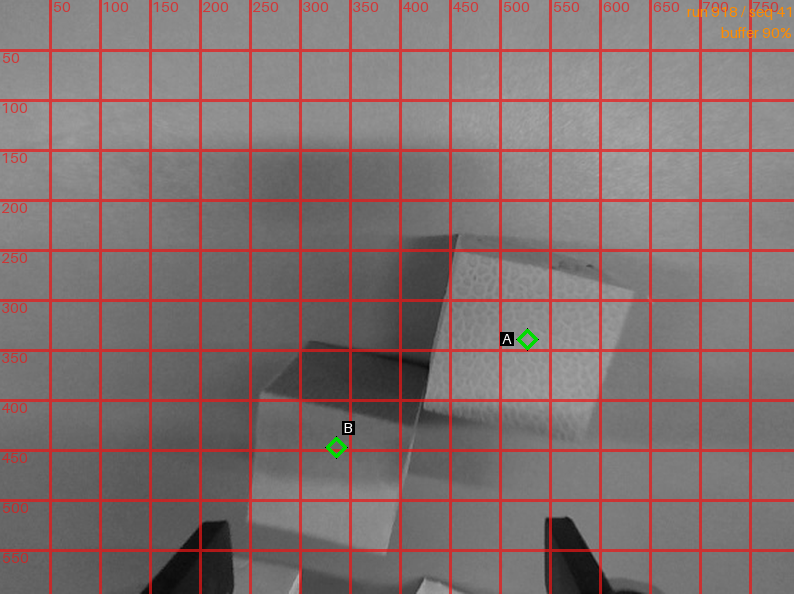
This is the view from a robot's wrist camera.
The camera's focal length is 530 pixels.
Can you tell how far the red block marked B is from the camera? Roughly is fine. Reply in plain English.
Somewhere near 201 mm.
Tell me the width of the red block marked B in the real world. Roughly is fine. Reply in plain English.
Around 60 mm across.
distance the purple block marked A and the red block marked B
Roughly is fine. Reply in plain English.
I get 82 mm.
